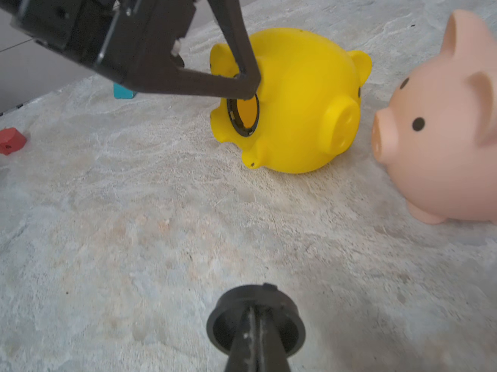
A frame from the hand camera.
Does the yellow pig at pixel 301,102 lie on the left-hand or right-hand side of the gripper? right
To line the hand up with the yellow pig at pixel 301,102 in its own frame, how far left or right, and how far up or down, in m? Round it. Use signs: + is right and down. 0.03, -0.05
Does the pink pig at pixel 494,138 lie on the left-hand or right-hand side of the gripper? right
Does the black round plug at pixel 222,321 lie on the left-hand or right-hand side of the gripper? left
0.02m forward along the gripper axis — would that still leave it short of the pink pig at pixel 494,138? Yes
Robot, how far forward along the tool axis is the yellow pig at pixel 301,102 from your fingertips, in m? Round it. 0.11
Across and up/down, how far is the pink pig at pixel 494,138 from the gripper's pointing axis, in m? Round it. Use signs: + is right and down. 0.11, -0.05
